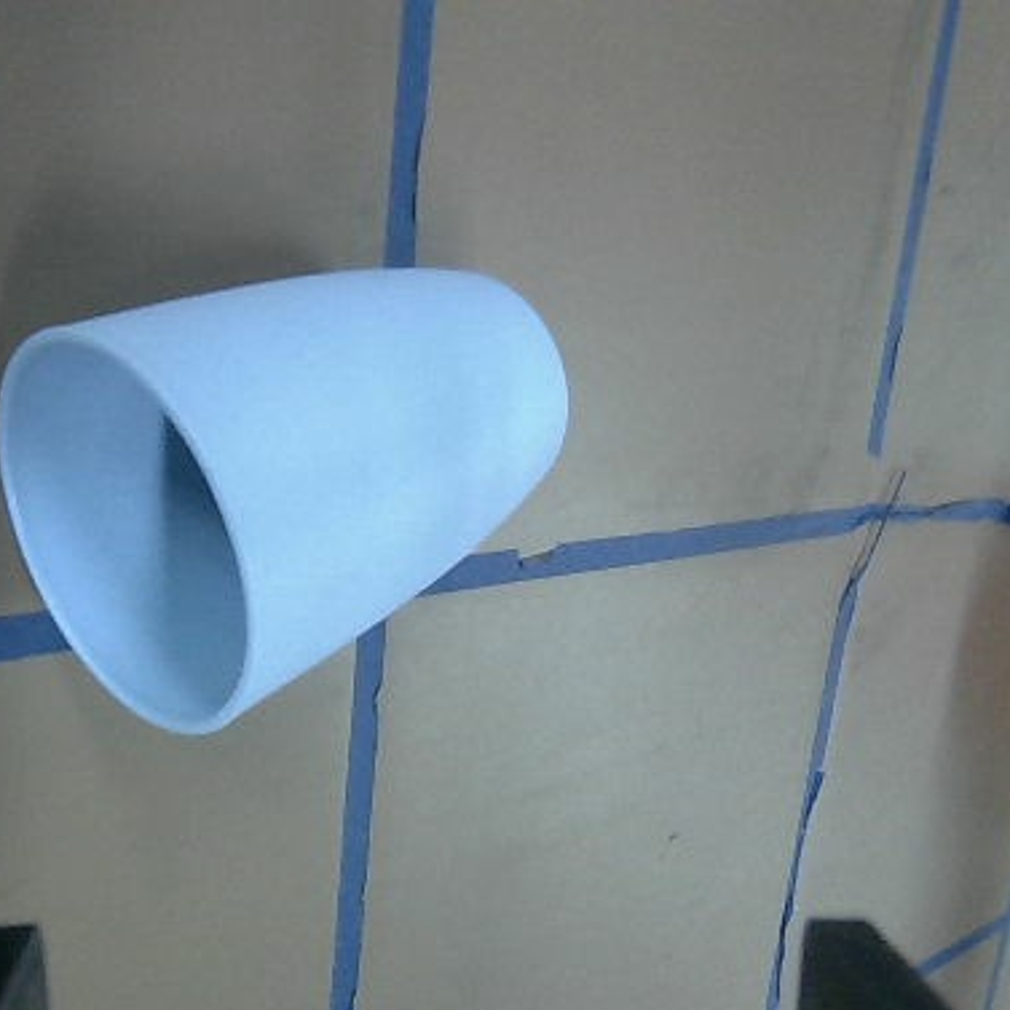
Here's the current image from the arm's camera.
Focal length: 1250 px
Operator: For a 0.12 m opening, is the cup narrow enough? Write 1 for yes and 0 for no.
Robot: 1
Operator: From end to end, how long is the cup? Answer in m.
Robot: 0.117
